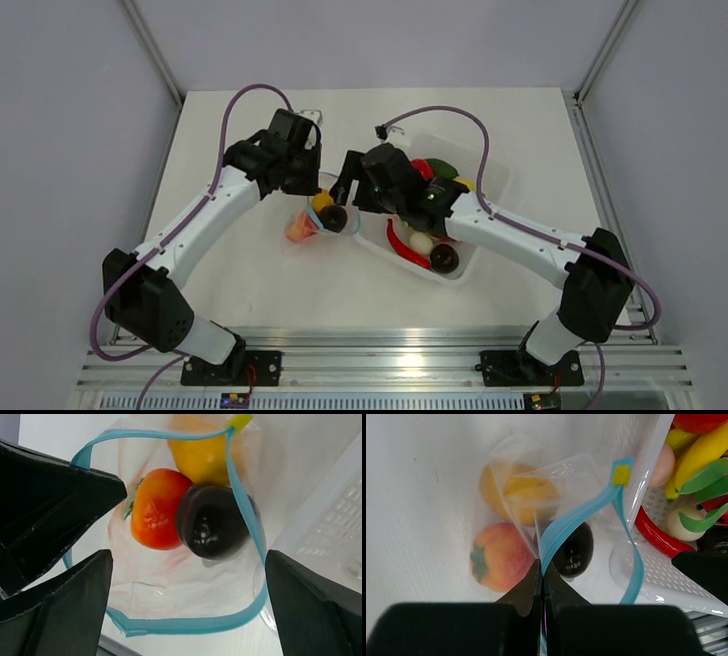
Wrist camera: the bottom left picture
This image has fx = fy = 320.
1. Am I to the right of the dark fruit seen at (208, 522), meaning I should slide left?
no
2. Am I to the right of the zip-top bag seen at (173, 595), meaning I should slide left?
yes
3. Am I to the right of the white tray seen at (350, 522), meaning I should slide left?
no
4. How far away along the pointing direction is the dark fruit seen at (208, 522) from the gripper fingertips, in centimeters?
Looks like 5.9 cm.
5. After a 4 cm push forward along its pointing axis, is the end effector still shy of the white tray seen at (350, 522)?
yes
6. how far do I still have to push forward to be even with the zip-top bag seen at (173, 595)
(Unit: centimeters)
Approximately 9.8 cm.
